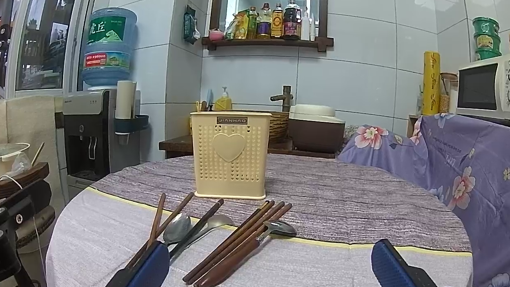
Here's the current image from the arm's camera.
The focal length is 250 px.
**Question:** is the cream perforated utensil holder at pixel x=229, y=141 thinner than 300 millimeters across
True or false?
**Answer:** true

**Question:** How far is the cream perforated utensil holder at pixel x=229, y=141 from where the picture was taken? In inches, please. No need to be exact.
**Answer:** 17 inches

